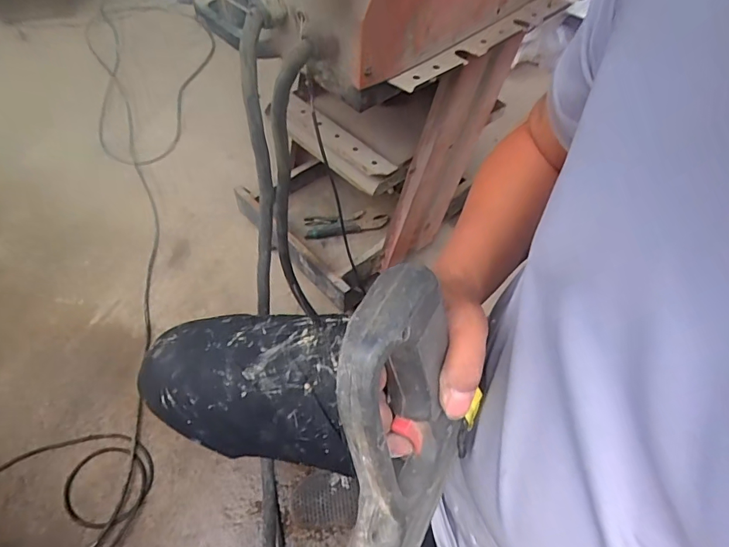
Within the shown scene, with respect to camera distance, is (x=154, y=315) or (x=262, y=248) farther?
(x=154, y=315)

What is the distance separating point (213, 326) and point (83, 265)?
1018 millimetres

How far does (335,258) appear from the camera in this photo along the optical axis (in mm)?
1140

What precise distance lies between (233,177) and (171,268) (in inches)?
16.54

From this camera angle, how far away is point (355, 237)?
3.935ft

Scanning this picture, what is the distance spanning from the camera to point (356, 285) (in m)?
1.06

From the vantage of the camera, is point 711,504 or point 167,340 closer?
point 711,504

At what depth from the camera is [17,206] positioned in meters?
1.46

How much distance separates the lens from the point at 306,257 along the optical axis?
1052 millimetres

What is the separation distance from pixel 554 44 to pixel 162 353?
1589mm

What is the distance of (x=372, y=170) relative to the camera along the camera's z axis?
2.836 feet

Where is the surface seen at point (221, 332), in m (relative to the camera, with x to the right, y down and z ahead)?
(-0.165, 0.067, 0.517)

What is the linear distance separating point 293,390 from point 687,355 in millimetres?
376

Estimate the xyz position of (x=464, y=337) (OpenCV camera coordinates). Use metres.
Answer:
(0.062, 0.040, 0.285)

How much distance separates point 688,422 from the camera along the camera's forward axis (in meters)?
0.20

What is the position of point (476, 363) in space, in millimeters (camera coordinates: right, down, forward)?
(69, 55, 280)

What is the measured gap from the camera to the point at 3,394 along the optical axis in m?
1.08

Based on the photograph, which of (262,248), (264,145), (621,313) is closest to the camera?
(621,313)

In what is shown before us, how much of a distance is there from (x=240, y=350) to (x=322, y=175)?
890 mm

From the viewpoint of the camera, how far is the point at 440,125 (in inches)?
32.43

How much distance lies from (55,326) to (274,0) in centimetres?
102.3

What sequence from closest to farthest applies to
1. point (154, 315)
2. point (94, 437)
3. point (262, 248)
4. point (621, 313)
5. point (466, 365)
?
point (621, 313) → point (466, 365) → point (262, 248) → point (94, 437) → point (154, 315)

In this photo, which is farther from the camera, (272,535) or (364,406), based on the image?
(272,535)
